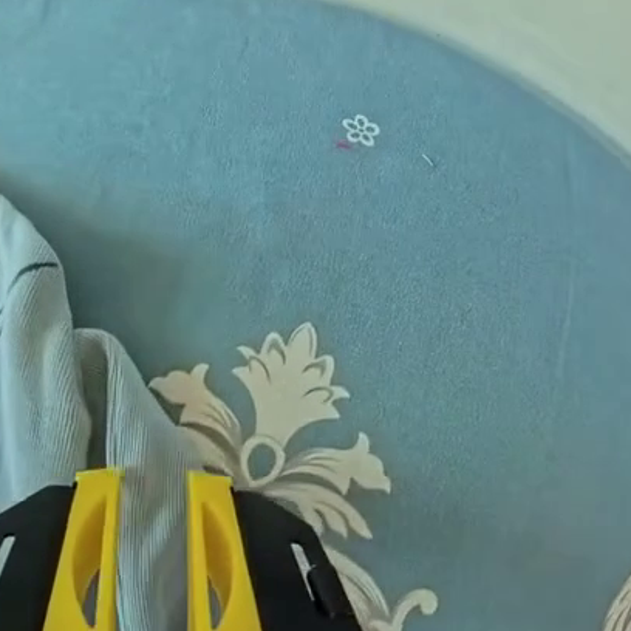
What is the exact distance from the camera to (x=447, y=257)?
250mm

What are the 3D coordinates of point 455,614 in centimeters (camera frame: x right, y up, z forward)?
(8.7, -14.5, 19.5)

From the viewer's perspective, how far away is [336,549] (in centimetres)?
19.0

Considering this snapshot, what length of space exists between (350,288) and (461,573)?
0.157 meters

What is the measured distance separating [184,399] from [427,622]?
0.566 ft

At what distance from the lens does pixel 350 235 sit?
0.798 ft

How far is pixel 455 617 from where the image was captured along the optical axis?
0.637ft

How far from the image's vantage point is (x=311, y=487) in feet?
0.657

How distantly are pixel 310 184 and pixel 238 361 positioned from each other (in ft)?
0.353

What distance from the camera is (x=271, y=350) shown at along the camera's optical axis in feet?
0.713

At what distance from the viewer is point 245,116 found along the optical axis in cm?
25.9

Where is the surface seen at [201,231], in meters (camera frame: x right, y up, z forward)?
(-0.057, 0.046, 0.232)

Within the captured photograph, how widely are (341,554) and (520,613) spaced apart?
0.119m

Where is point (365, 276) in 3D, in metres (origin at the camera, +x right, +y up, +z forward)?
(0.026, 0.021, 0.237)

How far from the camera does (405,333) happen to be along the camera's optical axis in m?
0.232

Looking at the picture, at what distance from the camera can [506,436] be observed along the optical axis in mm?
227

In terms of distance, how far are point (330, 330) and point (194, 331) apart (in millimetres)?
68

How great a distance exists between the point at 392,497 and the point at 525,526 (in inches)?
3.30
